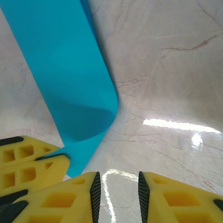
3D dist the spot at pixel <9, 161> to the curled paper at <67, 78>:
8 cm
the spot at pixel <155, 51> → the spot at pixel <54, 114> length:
13 cm
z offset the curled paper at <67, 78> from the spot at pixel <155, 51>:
5 cm
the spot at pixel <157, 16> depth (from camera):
10 cm
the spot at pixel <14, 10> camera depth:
17 cm
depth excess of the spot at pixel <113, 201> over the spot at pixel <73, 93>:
3 cm
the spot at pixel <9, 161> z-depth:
14 cm
